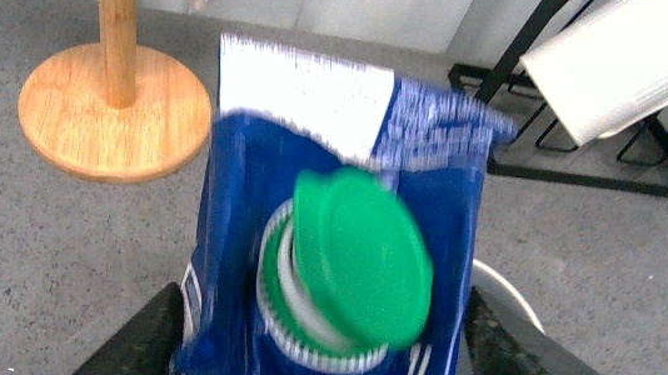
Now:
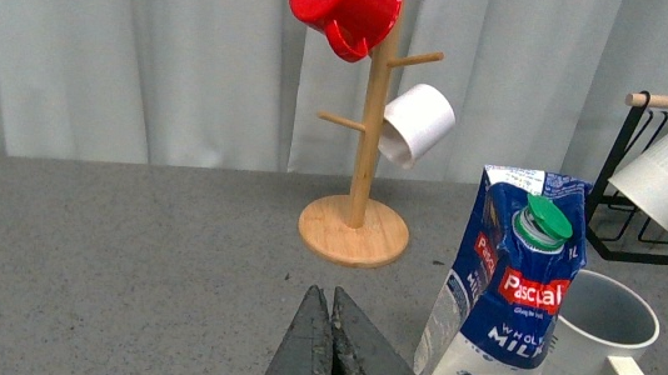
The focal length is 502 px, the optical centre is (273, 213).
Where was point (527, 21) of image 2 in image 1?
out of view
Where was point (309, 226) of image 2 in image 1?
[36, 101]
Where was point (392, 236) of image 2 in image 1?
[179, 127]
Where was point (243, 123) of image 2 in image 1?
out of view
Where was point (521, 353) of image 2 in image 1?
out of view
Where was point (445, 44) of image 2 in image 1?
out of view
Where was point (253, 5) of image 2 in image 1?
out of view
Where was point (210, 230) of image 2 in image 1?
out of view
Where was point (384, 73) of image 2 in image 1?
out of view
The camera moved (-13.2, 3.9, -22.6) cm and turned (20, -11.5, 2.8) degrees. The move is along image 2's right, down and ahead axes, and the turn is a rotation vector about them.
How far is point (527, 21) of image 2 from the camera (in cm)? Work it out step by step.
Match in image 1: out of view, so can't triangulate
Depth by eye ≈ 59.5 cm
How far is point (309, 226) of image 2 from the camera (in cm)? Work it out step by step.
Match in image 1: (36, 101)
Lens distortion: small
With the camera's turn undone = (36, 101) rotated by (-20, 11.5, -2.8) degrees = (152, 289)
Shift in x = 152 − 309 = -157 px
Pixels from centre = 152 − 273 = -121 px
Depth = (focal length × move right − pixels from centre × move ahead) / shift = (502 × (-13.2) − (-121) × (-22.6)) / (-157) = (-6626.4 − 2734.6) / (-157) = -9361 / (-157) = 59.6 cm
